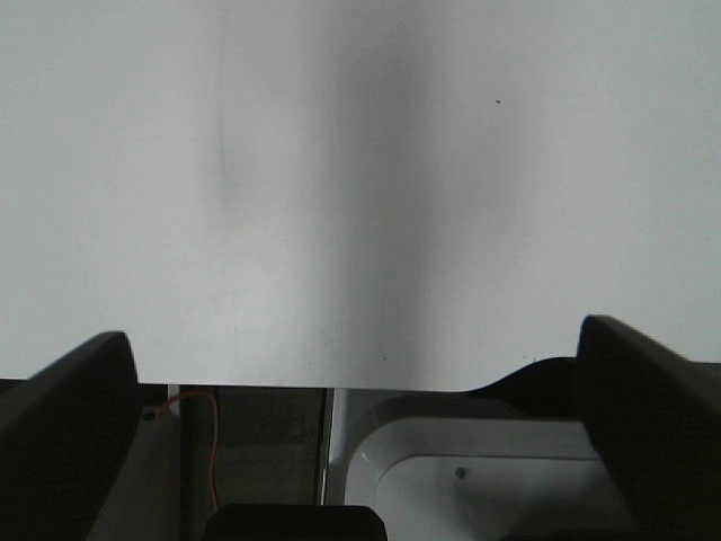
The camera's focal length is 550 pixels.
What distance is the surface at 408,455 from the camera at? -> 503 millimetres
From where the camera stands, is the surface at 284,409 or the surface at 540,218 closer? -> the surface at 540,218
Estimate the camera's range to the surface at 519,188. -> 290 millimetres
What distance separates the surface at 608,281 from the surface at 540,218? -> 55 millimetres
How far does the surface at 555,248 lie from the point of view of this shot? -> 299 millimetres
